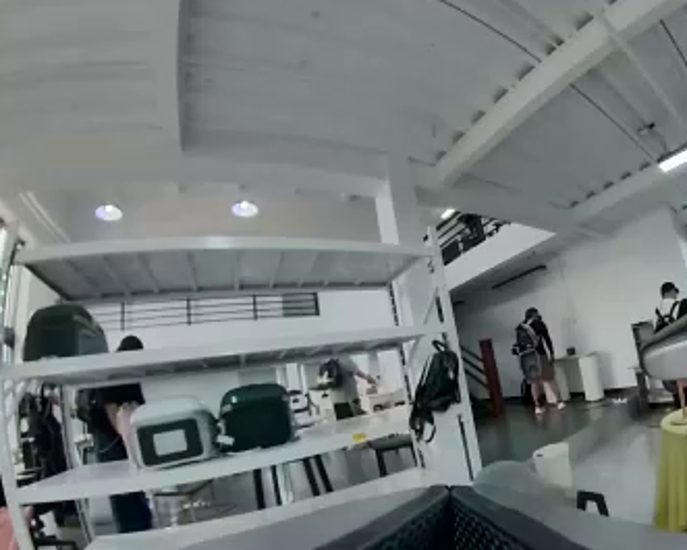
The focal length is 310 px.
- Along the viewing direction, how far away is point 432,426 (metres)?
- 1.245 metres.
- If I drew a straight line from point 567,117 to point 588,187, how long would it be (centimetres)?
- 139.0 centimetres.
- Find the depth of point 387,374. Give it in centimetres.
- 449.6 centimetres.
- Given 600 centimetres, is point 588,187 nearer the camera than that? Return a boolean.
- True
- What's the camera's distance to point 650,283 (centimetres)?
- 291.4 centimetres.
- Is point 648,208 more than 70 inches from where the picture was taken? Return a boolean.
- True
